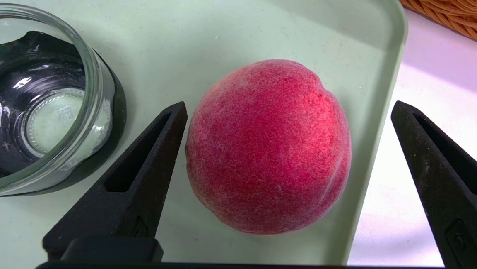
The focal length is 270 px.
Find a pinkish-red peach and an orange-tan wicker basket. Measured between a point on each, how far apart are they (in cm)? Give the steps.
Pinkish-red peach: pixel (269, 144), depth ≈ 8.5 cm
Orange-tan wicker basket: pixel (473, 0), depth ≈ 16.6 cm
Gap across the image ≈ 15.3 cm
Depth gap = 16.6 - 8.5 = 8.1 cm
Distance = sqrt(gap across the image^2 + depth gap^2) = sqrt(15.3^2 + 8.1^2) = 17.3 cm
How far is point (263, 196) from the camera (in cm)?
8.8
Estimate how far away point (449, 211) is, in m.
0.077
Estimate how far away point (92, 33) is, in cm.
16.4
